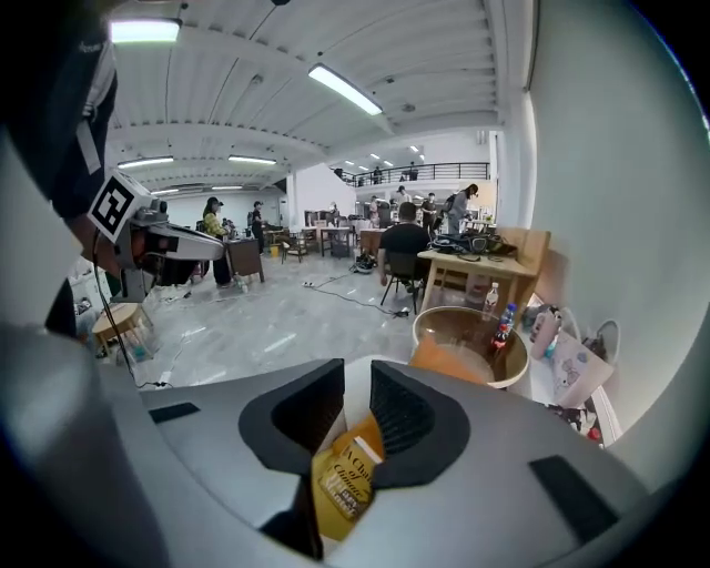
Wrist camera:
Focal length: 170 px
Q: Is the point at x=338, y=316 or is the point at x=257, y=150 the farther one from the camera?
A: point at x=257, y=150
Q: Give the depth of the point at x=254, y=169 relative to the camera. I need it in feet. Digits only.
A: 14.2
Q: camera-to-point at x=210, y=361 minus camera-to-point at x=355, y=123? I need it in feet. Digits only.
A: -4.6
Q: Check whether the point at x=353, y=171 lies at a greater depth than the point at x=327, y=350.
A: yes
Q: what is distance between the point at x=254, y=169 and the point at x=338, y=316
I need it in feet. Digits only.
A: 18.4
